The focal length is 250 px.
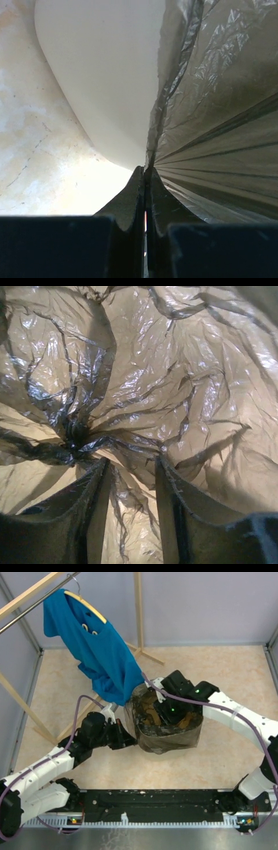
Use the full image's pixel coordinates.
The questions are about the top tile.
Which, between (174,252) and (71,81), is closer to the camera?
(174,252)

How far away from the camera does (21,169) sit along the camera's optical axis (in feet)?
0.648

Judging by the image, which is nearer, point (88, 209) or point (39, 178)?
point (39, 178)

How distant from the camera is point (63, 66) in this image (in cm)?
19.0

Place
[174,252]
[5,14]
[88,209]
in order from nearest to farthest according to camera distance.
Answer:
1. [174,252]
2. [5,14]
3. [88,209]

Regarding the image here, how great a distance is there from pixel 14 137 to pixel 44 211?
0.069 m

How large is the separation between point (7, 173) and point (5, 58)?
0.275 ft

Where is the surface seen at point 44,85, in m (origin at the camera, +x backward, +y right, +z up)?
(-0.201, -0.076, 0.042)

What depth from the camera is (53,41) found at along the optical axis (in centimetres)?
18.3

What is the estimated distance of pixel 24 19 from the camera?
0.607 feet

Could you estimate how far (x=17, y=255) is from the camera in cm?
3.1

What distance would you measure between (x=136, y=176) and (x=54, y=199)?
0.126 m

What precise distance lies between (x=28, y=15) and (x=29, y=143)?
3.80 inches

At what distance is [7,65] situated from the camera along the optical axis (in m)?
0.181

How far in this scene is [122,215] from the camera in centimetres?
7.7

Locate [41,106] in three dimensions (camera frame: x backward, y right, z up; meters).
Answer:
(-0.202, -0.078, 0.026)

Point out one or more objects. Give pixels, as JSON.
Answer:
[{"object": "trash bin", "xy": [99, 75]}]

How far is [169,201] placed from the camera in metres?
0.092
